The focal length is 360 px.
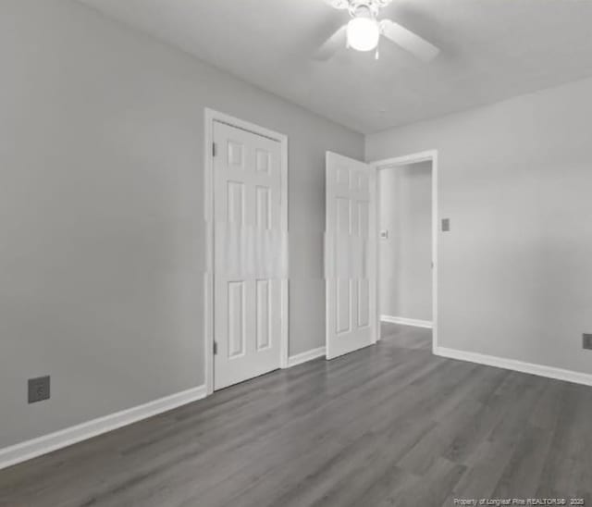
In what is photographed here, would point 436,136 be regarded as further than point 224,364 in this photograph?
Yes

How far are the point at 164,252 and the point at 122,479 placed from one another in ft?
4.34

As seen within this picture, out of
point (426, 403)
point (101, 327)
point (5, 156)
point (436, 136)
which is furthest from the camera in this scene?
point (436, 136)

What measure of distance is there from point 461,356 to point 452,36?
2.86 metres

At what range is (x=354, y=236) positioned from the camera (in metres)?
4.06

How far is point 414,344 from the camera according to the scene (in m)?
4.28

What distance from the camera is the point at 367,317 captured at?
13.9ft

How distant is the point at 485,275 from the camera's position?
354 cm

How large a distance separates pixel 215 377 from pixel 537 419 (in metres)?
2.24

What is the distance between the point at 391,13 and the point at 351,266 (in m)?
2.41

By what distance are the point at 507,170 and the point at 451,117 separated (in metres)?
0.81

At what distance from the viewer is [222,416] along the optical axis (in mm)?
2406

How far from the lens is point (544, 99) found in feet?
10.5

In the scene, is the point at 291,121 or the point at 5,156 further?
the point at 291,121

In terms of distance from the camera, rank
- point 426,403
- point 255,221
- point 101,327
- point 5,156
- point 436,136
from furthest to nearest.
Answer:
point 436,136 → point 255,221 → point 426,403 → point 101,327 → point 5,156

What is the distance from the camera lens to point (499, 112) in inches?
136

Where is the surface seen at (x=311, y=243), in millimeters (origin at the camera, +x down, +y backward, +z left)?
(-99, -3703, -155)

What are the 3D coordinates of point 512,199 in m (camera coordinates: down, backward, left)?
(-0.50, -3.38, -2.01)

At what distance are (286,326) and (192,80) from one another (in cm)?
219

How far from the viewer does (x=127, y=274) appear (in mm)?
2299

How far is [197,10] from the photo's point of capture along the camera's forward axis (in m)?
2.18

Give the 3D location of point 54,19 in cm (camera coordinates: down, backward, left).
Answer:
(-129, -202, 134)

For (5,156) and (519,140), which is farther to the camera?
(519,140)
